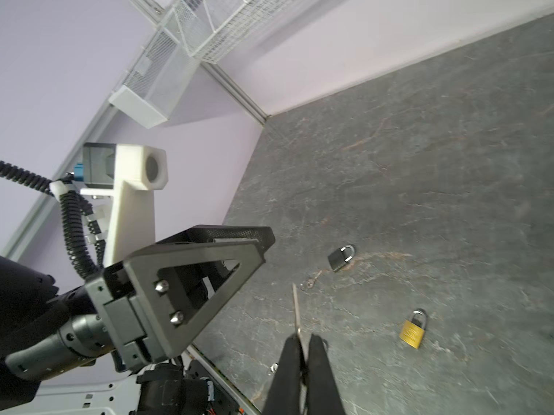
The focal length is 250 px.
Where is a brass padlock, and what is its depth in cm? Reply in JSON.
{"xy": [413, 330], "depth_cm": 32.1}
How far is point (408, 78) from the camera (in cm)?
53.3
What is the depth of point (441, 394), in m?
0.28
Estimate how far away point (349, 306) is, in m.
0.40
